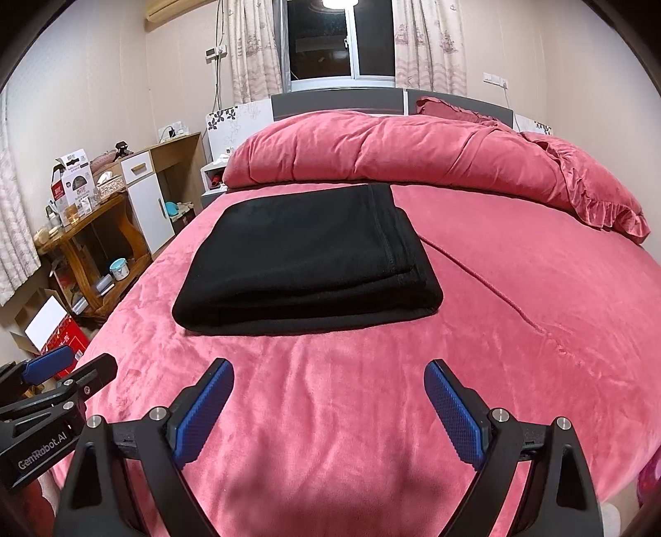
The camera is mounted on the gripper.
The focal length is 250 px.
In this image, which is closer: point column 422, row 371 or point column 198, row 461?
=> point column 198, row 461
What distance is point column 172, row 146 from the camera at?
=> approx. 4.9 feet
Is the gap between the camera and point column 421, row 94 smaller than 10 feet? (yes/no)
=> yes
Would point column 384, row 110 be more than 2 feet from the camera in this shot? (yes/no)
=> yes
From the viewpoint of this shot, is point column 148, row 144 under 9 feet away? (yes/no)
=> yes
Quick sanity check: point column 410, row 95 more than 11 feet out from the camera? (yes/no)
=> no
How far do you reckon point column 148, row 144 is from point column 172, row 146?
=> approx. 1.5 feet
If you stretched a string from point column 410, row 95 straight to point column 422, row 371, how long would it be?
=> approx. 6.4 feet
